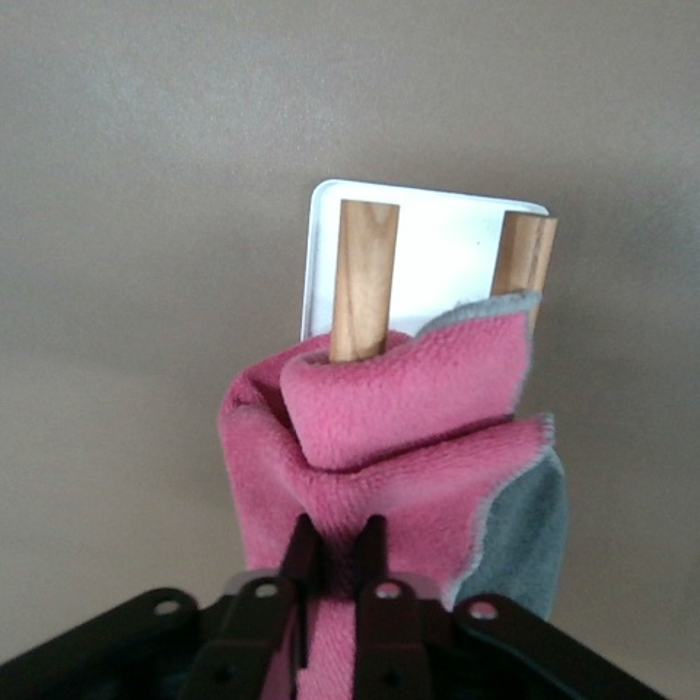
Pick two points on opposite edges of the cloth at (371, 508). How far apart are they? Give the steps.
True span ≈ 10.0 cm
Edges: (244, 537), (559, 466)
Span in the image = √((559 - 244)² + (537 - 466)²) = 323 px
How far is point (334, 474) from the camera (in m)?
0.146
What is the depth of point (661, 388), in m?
0.276
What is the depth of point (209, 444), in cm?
30.3
